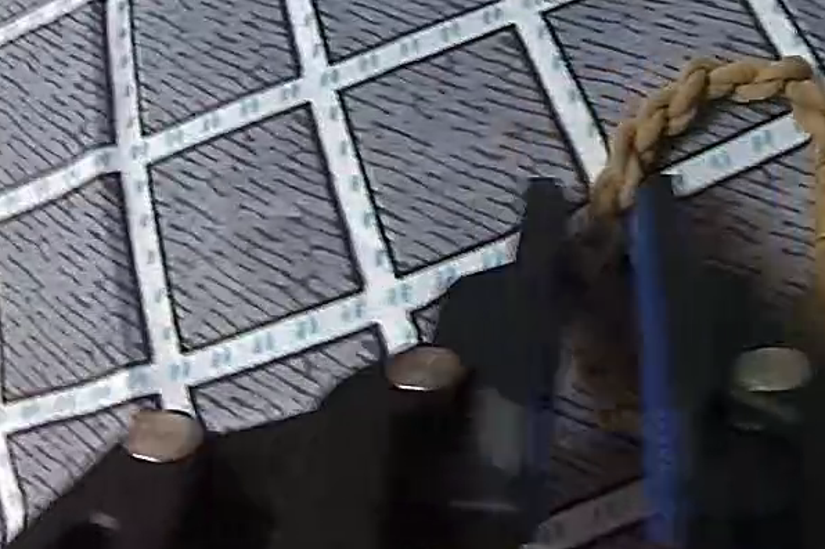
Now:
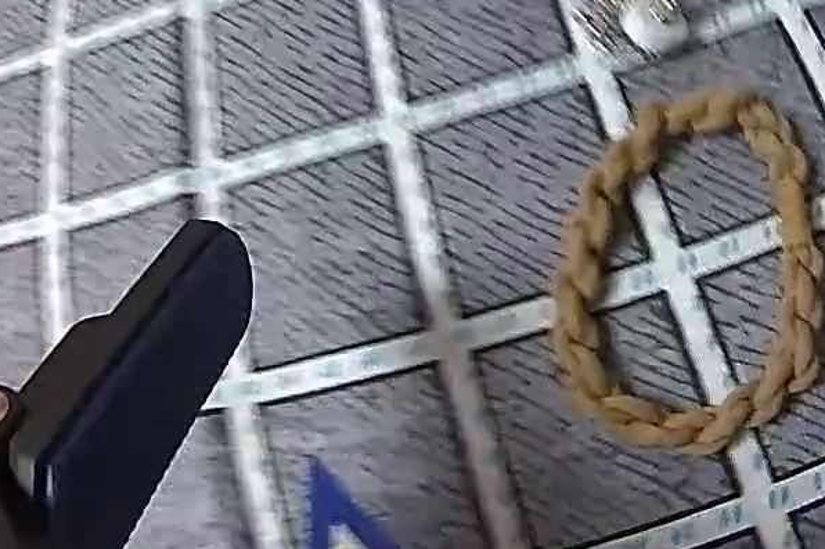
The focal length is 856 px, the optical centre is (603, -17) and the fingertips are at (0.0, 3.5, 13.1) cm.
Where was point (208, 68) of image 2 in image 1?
[128, 46]
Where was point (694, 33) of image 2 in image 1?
out of view
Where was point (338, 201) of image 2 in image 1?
[264, 167]
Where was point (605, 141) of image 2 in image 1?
[537, 83]
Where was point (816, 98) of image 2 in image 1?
[755, 23]
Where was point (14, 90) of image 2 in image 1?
out of view
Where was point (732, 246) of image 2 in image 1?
[679, 181]
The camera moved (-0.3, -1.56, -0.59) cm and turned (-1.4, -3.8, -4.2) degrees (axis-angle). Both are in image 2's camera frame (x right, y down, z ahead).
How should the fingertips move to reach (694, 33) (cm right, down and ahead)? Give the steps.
In image 1: out of view, so can't triangulate
Depth ≈ 16.5 cm
Right of the camera = (x - centre x) * depth / focal length = (694 - 603) * 16.5 / 856 = 1.8 cm
Down from the camera = (y - centre y) * depth / focal length = (33 - (-17)) * 16.5 / 856 = 1.0 cm
From the fingertips = (right, down, depth) - fingertips = (1.8, 1.0, 16.5) - (0.0, 3.5, 13.1) = (1.8, -2.5, 3.4) cm
Is that point where the fingertips would close? no
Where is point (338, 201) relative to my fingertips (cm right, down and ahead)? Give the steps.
In image 1: (264, 167)
Lens distortion: large, but it has little effect on this depth
Corrected for the turn = (264, 167) rotated by (1.4, 3.8, 4.2) degrees = (318, 119)
Shift in y = 119 - 201 = -82 px
Pixels from centre = 119 - (-17) = 136 px
Depth = (focal length * move down - pixels from centre * move ahead) / shift = (856 * (-1.56) - 136 * (-0.59)) / (-82) = (-1335.36 - (-80.24)) / (-82) = -1255.12 / (-82) = 15.3 cm
Right of the camera ≈ -5.1 cm
Down from the camera ≈ 4.2 cm
From the fingertips = (right, down, depth) - fingertips = (-5.1, 4.2, 15.3) - (0.0, 3.5, 13.1) = (-5.1, 0.7, 2.2) cm
Is that point where the fingertips would close? no
